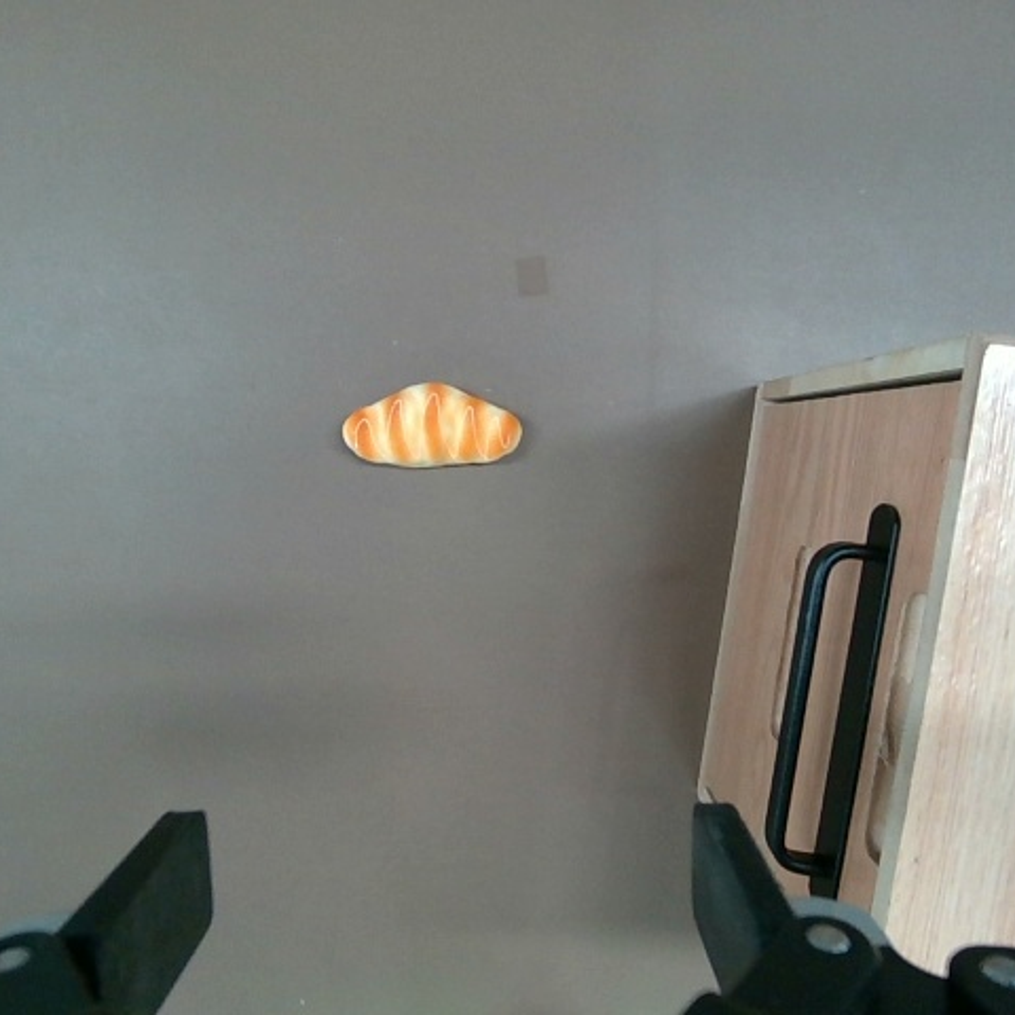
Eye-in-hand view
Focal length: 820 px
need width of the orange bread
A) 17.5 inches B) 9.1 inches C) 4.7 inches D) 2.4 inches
D
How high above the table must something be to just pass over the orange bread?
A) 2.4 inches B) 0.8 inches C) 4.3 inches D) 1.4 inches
D
